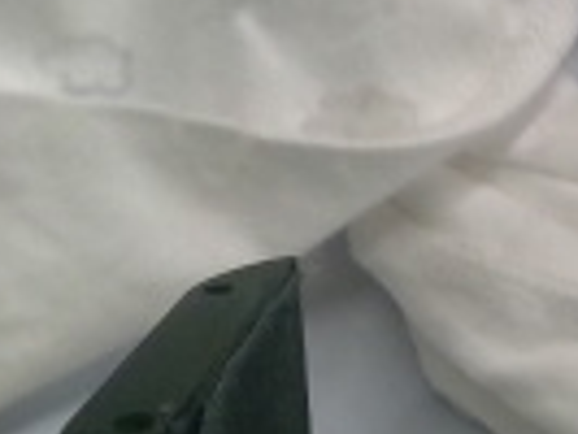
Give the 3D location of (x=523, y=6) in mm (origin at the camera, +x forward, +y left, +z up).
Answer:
(155, -39, 35)

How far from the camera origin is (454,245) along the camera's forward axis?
150mm

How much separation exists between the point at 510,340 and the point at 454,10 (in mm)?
54

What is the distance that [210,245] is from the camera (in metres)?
0.144

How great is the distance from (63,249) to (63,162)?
0.012m

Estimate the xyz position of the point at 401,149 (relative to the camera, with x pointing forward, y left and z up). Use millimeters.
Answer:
(144, -17, 10)

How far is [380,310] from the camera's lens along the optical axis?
0.574ft

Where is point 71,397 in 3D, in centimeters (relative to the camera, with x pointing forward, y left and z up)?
(15.0, 3.1, -2.7)

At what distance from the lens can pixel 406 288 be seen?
0.154m

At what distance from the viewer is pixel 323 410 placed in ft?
0.533

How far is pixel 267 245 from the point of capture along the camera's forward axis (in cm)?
14.6

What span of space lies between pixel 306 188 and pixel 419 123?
0.020 meters

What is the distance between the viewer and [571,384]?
0.131m

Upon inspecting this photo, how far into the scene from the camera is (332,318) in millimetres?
173

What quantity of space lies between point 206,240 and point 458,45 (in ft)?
0.165

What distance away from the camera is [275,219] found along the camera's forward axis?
5.73 inches
